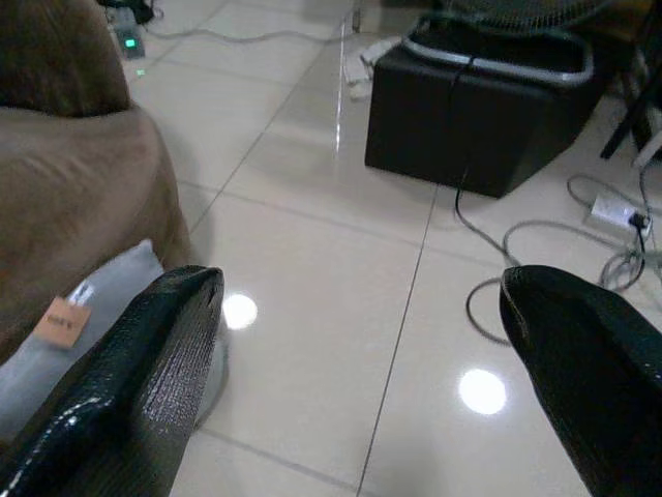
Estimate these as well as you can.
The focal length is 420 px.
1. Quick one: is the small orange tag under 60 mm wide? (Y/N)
Y
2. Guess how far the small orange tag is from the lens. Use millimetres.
462
